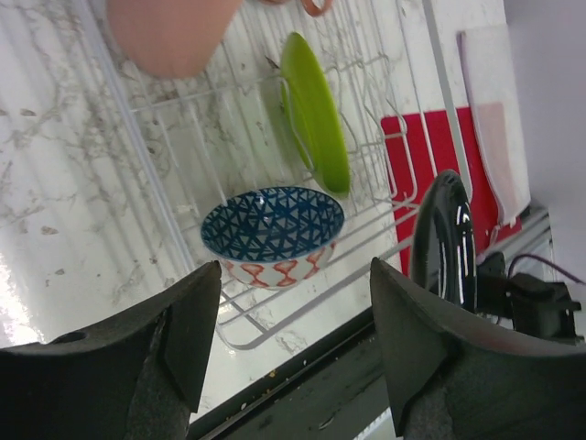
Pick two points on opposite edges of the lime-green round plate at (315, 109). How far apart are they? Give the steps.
True span: about 13.3 cm
Edges: (285, 41), (342, 199)
Span in pixels = sqrt((342 - 285)^2 + (199 - 41)^2) = 168 px
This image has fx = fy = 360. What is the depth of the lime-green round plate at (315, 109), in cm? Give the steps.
Depth = focal length * true span / span in pixels = 360 * 13.3 / 168 = 28.5 cm
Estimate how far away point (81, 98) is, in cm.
28.5
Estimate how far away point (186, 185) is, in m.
0.34
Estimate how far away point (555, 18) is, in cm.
62.7
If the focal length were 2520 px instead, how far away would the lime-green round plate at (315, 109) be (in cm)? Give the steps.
Depth = focal length * true span / span in pixels = 2520 * 13.3 / 168 = 199.5 cm
